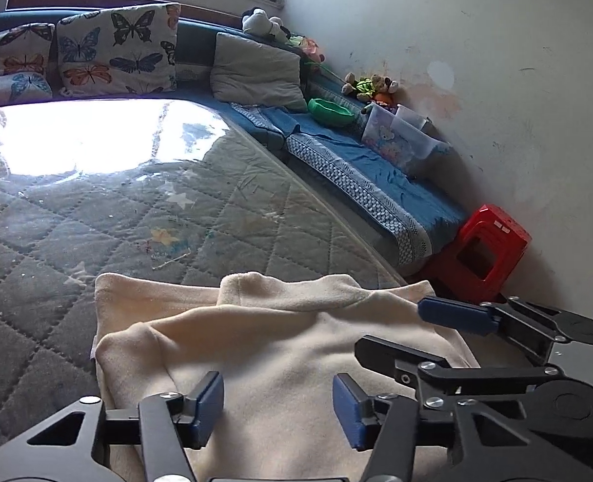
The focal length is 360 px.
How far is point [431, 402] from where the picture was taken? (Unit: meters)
0.107
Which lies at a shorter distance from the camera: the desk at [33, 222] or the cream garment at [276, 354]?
cream garment
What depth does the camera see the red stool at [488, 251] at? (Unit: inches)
61.1
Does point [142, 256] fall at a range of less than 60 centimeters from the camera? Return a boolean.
True
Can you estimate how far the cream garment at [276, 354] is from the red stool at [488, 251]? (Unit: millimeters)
1643
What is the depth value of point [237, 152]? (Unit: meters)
0.446
